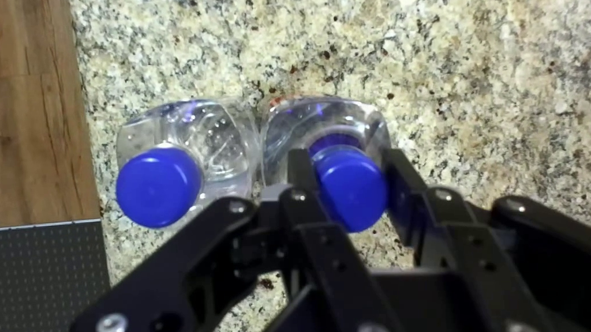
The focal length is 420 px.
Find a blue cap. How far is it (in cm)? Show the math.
Location: (158, 180)
Edges: (122, 210), (195, 162)
Span in the image = sqrt((195 - 122)**2 + (210 - 162)**2) = 87 px
Actual span ~ 3.2 cm
Distance = focal length * actual span / span in the image = 420 * 3.2 / 87 = 15.4 cm
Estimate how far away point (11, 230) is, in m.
1.237
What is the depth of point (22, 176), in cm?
122.1
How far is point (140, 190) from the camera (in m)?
0.159
